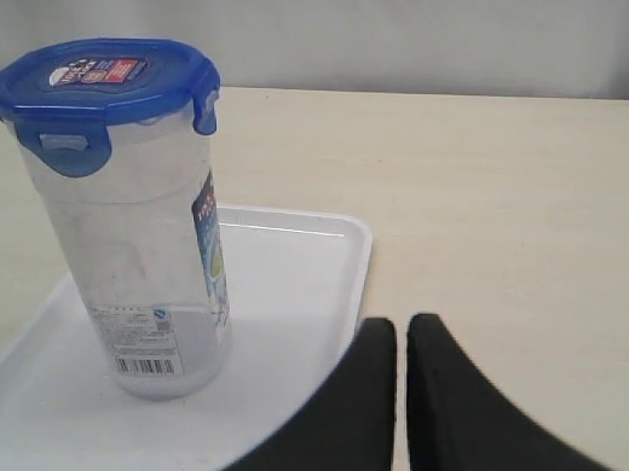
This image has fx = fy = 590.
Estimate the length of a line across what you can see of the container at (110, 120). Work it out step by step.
Actual size ≈ 18.7 cm
Edges: (104, 38), (118, 382)
Apparent size = √((118 − 104)² + (382 − 38)²) = 344 px
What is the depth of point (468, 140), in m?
0.616
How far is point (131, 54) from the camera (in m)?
0.269
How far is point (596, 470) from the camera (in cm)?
6.4
